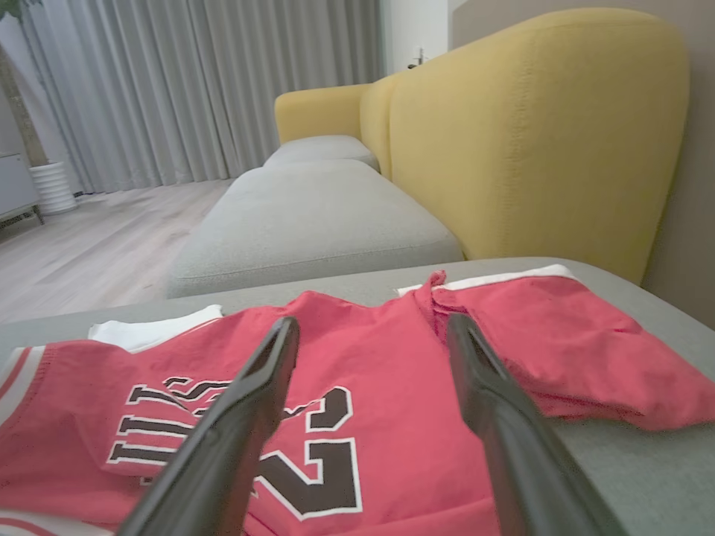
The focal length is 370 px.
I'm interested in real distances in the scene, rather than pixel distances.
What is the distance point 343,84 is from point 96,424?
367.6cm

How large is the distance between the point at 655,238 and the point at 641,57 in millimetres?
303

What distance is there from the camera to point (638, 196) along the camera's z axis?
584mm

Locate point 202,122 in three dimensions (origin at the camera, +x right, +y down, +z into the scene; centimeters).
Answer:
(-139.6, -131.4, 345.3)

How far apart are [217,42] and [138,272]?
2.541m

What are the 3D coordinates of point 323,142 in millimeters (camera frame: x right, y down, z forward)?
(-206, -770, 2336)

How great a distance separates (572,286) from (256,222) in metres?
0.608

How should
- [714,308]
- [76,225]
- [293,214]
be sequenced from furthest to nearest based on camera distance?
1. [76,225]
2. [293,214]
3. [714,308]

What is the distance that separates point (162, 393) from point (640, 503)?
0.278 meters

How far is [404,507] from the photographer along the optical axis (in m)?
0.163

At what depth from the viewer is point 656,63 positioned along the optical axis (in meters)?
0.518

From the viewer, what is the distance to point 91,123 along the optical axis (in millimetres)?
3362

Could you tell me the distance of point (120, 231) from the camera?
2.234 metres

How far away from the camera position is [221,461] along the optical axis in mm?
67

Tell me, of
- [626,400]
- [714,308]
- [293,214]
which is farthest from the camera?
[293,214]

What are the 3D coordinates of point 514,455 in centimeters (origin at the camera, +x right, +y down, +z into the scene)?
(2.8, 3.3, 6.2)

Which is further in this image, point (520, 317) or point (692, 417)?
point (520, 317)

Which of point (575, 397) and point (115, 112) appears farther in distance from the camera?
point (115, 112)

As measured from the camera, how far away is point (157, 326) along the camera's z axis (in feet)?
1.245

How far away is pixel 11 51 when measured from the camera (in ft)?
9.559

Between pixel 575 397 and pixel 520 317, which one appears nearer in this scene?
pixel 575 397

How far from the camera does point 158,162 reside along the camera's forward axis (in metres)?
3.538

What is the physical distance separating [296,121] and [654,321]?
276.2 centimetres
